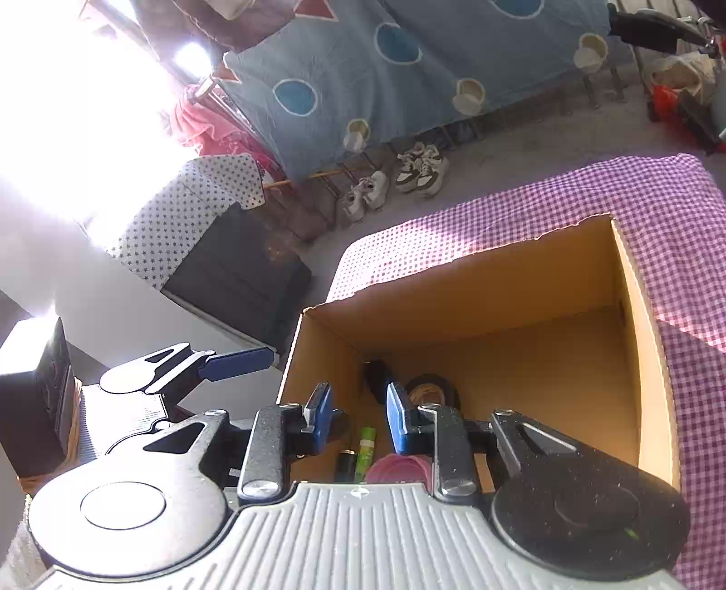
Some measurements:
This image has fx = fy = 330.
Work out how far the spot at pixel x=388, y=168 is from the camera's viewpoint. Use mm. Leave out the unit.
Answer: 1556
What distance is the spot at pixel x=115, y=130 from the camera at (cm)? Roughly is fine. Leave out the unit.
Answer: 130
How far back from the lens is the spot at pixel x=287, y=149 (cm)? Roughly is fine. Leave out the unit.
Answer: 155
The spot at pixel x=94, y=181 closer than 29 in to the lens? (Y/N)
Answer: N
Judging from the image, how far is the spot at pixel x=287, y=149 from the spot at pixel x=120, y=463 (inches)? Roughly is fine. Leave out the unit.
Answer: 69
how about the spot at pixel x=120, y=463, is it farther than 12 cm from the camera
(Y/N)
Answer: N
